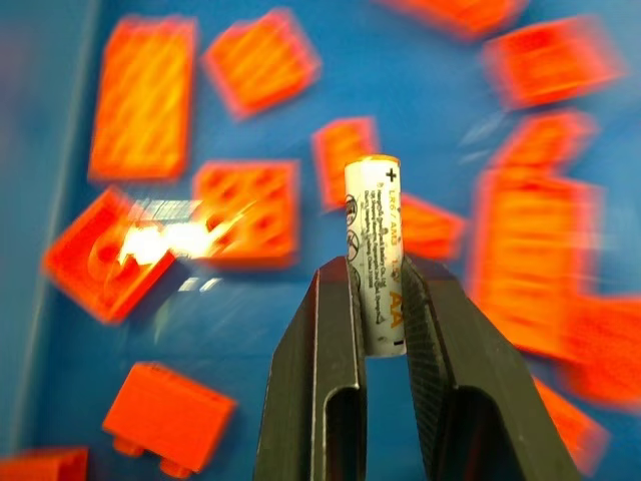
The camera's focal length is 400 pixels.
Question: For the spot at column 481, row 257 and the white AAA battery at column 375, row 251, which is farther from the camera?
Answer: The spot at column 481, row 257

Question: Give me the range from the camera to the spot at column 257, row 139.
Answer: About 0.158 m

Question: between the spot at column 572, row 206 and the spot at column 465, row 404 which is further from camera
Answer: The spot at column 572, row 206

Question: Is the spot at column 251, row 305 nearer than 0.1 m to the camera or not?
Answer: No

Question: Along the viewing direction, how far away is the spot at column 281, row 202?
Answer: About 0.138 m

